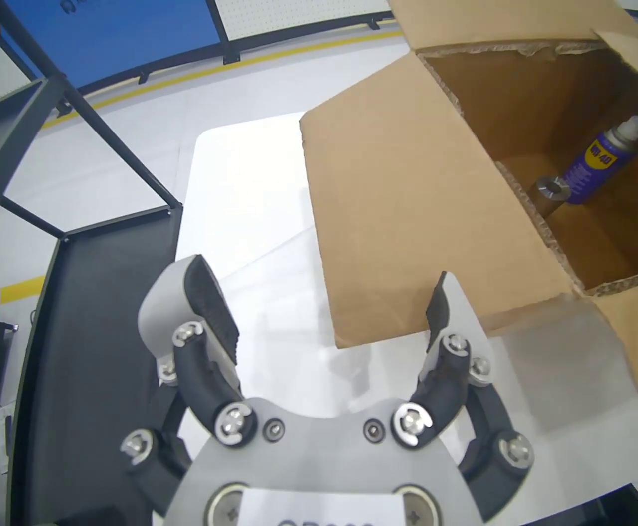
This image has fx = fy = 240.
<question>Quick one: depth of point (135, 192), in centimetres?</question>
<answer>around 115.5 cm</answer>
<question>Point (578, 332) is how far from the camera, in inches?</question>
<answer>around 9.2 in</answer>
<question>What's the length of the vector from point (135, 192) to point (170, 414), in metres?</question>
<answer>around 1.468 m</answer>
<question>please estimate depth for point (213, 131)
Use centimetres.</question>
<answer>around 42.9 cm</answer>
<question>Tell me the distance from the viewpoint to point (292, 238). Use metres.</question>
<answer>around 0.315 m</answer>
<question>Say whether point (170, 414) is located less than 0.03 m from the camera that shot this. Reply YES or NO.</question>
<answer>NO</answer>
